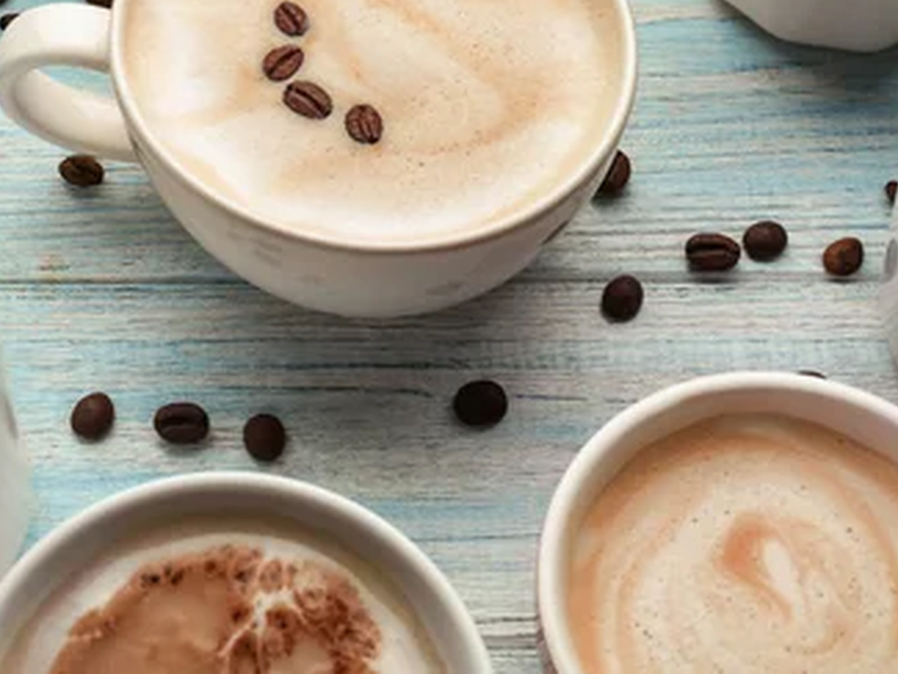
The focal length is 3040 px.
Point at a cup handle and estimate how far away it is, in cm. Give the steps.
Position in the image: (53, 95)
Edges: (29, 12), (98, 156)
Apparent span = sqrt((98 - 29)^2 + (156 - 12)^2) = 160 px
Physical span: about 3.2 cm
Depth = focal length * physical span / apparent span = 3040 * 3.2 / 160 = 60.8 cm
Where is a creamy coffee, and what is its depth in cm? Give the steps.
Position in the image: (382, 42)
Edges: (122, 37), (620, 70)
Apparent span = sqrt((620 - 122)^2 + (70 - 37)^2) = 499 px
Physical span: about 10.2 cm
Depth = focal length * physical span / apparent span = 3040 * 10.2 / 499 = 62.1 cm
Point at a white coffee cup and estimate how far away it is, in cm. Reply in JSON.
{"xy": [247, 230], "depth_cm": 58.4}
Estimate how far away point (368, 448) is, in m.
0.621
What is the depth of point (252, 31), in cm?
62.2
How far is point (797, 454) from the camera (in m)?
0.575
